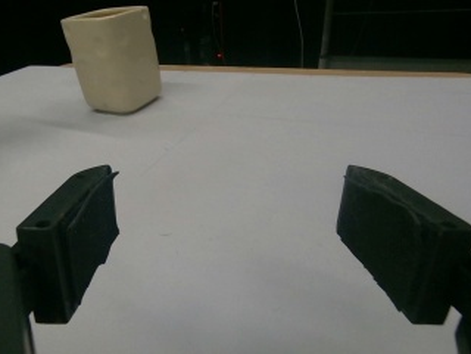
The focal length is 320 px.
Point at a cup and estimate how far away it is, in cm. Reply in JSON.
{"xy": [114, 56], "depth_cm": 34.1}
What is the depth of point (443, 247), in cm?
6.5
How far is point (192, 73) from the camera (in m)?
0.508
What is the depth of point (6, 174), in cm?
29.3
